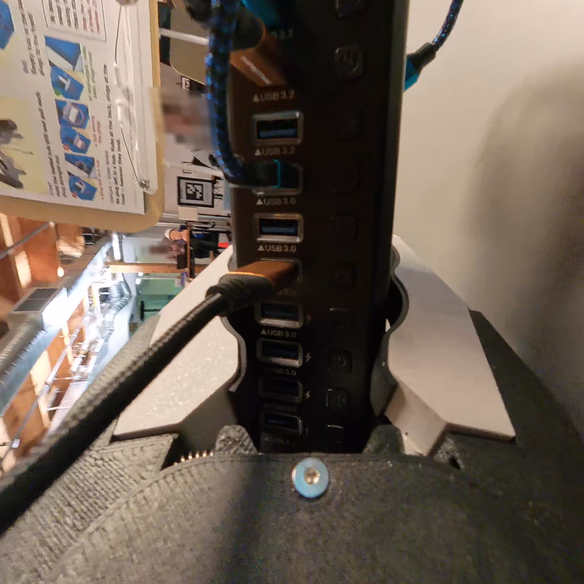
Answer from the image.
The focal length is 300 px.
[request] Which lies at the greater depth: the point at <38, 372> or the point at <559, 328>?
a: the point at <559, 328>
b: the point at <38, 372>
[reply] b
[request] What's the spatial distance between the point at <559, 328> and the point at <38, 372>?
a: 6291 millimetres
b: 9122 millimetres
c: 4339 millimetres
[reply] a
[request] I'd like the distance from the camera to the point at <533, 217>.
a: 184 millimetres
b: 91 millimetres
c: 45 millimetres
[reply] b
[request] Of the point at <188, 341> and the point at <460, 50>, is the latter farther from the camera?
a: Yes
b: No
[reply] a
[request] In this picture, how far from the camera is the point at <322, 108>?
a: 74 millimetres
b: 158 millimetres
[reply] a
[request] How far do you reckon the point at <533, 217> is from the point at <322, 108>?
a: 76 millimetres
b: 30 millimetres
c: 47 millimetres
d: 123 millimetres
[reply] a
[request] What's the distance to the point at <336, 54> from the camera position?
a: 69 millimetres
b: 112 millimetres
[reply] a
